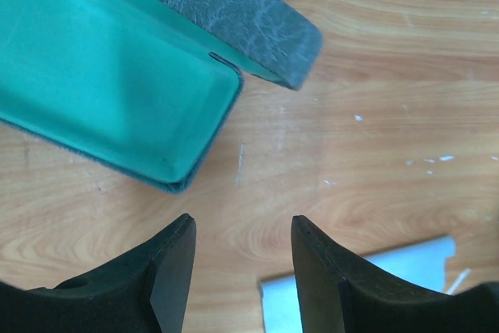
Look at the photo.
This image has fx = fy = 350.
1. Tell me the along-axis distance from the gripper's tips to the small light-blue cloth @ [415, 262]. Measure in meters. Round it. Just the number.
0.03
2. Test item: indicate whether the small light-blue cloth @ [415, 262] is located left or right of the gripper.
right
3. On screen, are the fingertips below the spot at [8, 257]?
no
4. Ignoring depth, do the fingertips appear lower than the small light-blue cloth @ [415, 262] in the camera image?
no
